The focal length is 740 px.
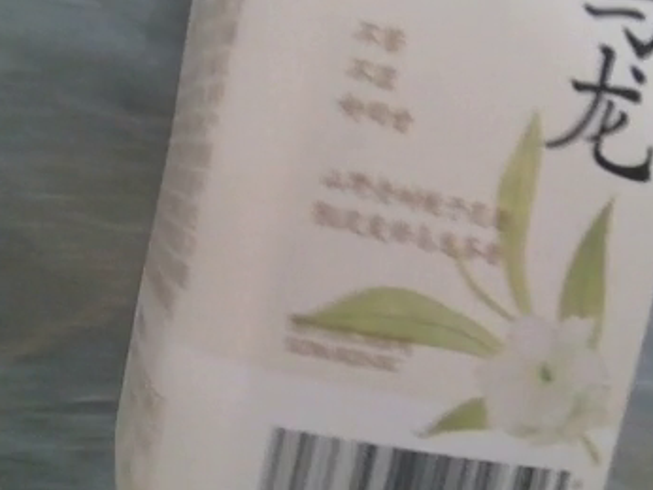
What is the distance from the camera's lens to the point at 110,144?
9.5cm

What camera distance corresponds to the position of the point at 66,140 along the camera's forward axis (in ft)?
0.306

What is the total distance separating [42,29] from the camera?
9.1cm

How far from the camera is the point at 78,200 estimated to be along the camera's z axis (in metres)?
0.094

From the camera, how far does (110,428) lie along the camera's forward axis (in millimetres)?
99

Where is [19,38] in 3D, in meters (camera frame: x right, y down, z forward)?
(-0.037, -0.025, 0.090)

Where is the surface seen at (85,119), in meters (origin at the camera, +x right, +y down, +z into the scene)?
(-0.030, -0.016, 0.094)

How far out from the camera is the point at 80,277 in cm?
9.6

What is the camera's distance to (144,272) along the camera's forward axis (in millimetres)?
90

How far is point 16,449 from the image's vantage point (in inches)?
3.78

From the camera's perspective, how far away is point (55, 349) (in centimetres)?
9.6

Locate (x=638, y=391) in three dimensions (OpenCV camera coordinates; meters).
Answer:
(0.054, 0.025, 0.127)
